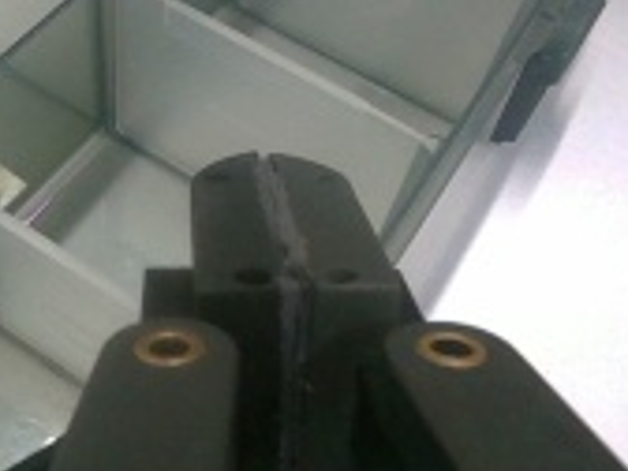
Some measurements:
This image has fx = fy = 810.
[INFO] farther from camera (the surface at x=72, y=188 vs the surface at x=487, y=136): surface at x=487, y=136
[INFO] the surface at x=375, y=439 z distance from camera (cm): 7.8
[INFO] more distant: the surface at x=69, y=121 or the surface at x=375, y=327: surface at x=69, y=121
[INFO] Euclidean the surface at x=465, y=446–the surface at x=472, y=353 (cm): 1.5
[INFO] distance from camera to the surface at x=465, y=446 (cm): 6.3
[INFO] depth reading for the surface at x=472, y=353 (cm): 7.7
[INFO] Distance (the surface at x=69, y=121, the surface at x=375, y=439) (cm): 10.1
